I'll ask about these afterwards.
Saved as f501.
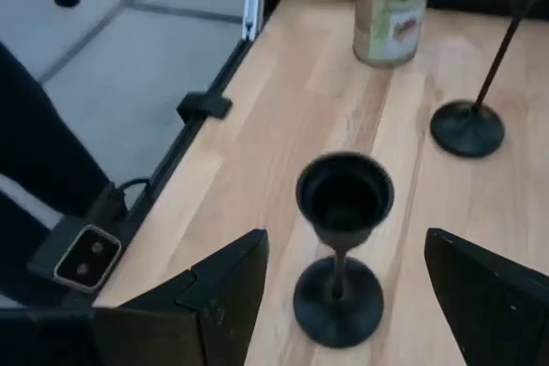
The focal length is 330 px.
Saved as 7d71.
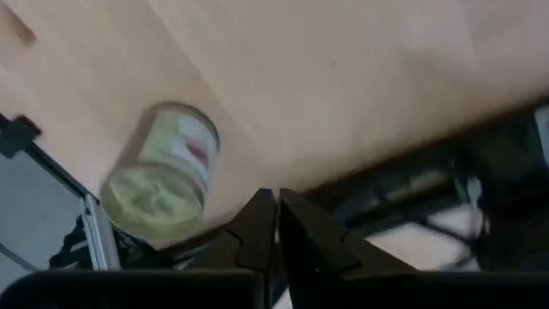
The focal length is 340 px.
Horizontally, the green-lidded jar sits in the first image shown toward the right.
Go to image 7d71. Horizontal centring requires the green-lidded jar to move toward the right.
